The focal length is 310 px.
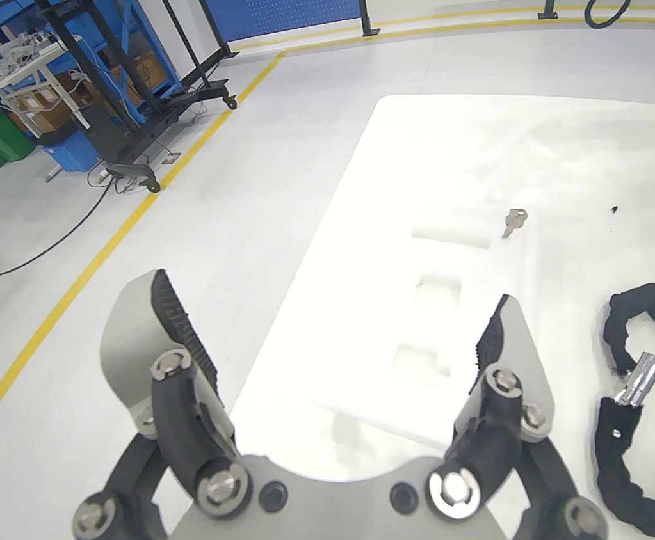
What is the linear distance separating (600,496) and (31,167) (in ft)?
13.544

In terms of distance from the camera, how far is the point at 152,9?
2.491 metres

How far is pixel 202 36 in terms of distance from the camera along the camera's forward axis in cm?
303.3

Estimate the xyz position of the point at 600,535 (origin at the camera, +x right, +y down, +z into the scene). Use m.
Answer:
(0.056, 0.055, 0.053)

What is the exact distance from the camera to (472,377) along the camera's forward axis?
0.892 ft

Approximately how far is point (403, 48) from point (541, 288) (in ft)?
8.848

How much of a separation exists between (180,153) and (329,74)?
4.136ft

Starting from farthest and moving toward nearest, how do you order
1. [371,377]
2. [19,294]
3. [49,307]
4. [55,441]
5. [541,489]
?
[19,294] > [49,307] > [55,441] > [371,377] > [541,489]

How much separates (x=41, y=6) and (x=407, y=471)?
2442 mm

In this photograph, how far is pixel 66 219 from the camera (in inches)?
78.76

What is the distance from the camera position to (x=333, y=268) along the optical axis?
409 mm

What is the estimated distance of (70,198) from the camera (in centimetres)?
217.5

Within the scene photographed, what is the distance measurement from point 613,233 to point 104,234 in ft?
7.082

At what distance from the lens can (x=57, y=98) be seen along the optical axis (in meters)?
2.078

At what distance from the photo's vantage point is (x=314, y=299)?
402mm

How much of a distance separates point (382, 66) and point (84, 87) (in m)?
2.044

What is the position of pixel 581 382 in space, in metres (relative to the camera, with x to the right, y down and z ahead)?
(0.254, 0.112, 0.280)

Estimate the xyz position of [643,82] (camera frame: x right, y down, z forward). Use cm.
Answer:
(170.9, -102.3, 146.7)

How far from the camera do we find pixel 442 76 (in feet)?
6.396

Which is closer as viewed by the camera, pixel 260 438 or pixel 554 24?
pixel 260 438

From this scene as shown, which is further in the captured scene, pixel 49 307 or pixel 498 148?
pixel 49 307

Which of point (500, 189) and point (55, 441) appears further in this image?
point (55, 441)

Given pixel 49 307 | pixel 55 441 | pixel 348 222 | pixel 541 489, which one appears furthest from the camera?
pixel 49 307
